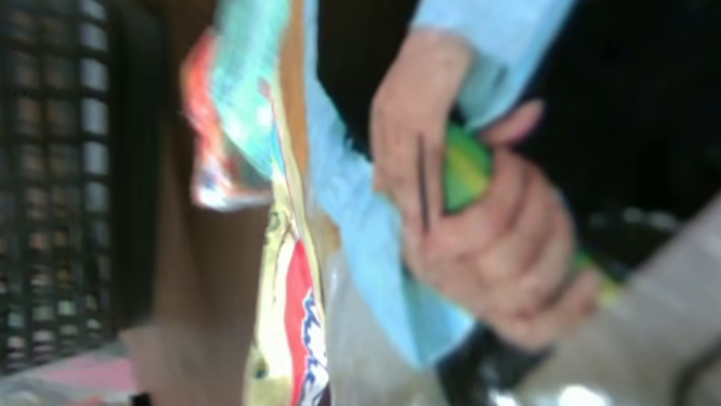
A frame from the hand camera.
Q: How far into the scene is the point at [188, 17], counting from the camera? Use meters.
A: ~0.337 m
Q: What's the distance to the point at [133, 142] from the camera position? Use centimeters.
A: ~41.7 cm
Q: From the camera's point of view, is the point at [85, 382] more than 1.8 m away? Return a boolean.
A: false
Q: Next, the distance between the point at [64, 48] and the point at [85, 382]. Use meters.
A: ~0.836 m
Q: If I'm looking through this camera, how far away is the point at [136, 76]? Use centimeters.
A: ~39.6 cm
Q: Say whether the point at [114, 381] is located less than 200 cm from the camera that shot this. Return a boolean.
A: true
